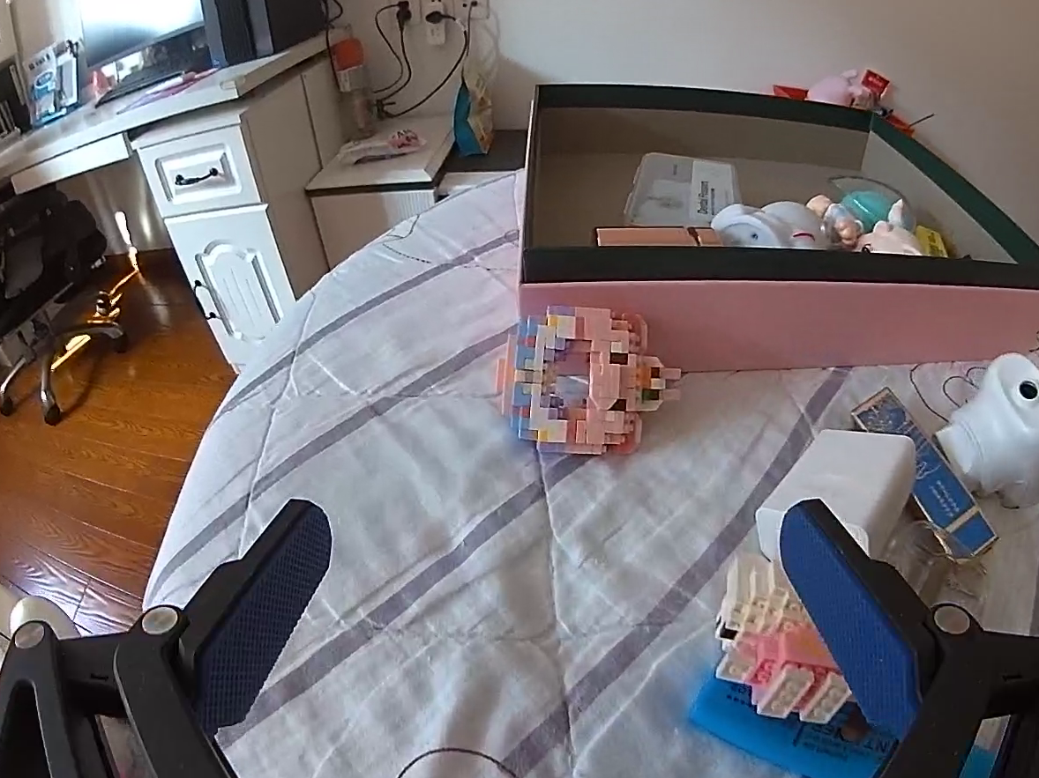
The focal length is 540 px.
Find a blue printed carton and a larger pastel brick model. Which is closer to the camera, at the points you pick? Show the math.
Blue printed carton: pixel (948, 482), depth ≈ 15.6 cm
Larger pastel brick model: pixel (582, 385), depth ≈ 18.2 cm
Compare the depths: 15.6 < 18.2
Closer to the camera: blue printed carton
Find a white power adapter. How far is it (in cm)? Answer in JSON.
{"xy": [855, 473], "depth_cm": 15.0}
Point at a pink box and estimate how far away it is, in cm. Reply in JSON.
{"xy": [785, 323], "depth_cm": 20.6}
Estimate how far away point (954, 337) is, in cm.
21.0
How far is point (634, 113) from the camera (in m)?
0.369
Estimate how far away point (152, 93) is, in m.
0.870
